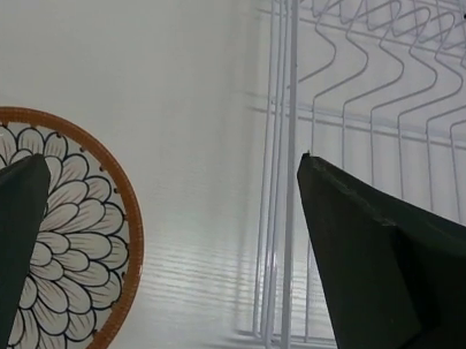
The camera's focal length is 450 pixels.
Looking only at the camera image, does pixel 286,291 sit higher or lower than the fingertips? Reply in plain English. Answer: Pixel 286,291 is lower in the camera image.
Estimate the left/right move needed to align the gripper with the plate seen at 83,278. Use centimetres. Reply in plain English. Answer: The off-center distance of the plate seen at 83,278 from the gripper centerline is 7.3 cm left.
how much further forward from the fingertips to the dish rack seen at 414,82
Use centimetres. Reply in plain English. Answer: Looking down the gripper's axis, the fingertips are behind the dish rack seen at 414,82 by 24.9 cm.
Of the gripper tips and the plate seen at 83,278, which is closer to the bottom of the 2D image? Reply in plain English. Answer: The plate seen at 83,278 is closer to the bottom edge than the gripper tips.
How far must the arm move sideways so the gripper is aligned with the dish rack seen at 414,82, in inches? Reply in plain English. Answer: The TCP must translate sideways to align with the dish rack seen at 414,82, by 9.8 in right.
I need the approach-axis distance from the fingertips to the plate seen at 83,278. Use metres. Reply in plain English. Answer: Ignoring sideways offset, the plate seen at 83,278 is ahead of the fingertips along the approach axis by 0.039 m.
